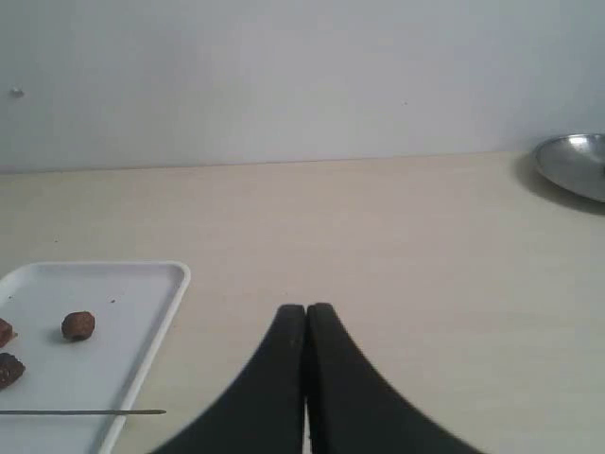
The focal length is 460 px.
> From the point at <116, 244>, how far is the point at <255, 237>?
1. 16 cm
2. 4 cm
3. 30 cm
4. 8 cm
1. 16 cm
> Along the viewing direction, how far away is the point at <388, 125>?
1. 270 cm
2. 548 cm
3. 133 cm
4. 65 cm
4. 65 cm
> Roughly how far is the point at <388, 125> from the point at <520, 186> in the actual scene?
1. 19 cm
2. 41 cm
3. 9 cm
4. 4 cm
1. 19 cm
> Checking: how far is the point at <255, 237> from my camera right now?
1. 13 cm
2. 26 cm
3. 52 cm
3. 52 cm
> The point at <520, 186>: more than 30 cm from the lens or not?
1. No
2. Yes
2. Yes
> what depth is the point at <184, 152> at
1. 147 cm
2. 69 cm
2. 69 cm
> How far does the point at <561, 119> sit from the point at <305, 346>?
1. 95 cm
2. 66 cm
2. 66 cm
